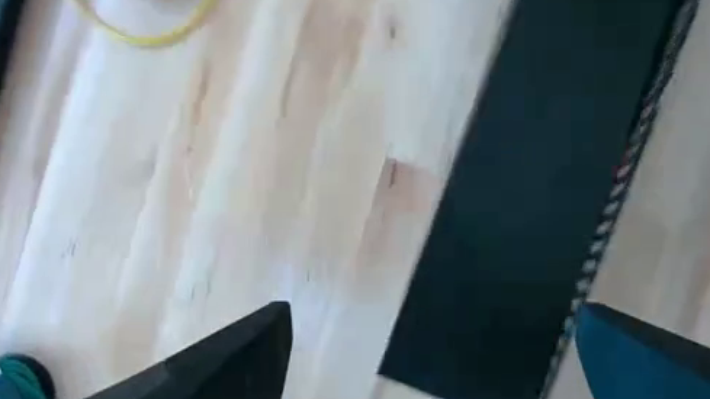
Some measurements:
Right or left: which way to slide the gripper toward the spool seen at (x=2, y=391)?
Should be left.
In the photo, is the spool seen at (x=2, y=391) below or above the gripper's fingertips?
In the photo, the spool seen at (x=2, y=391) is below the gripper's fingertips.
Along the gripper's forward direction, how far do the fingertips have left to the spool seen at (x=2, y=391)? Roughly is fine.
8 in in the pointing direction.
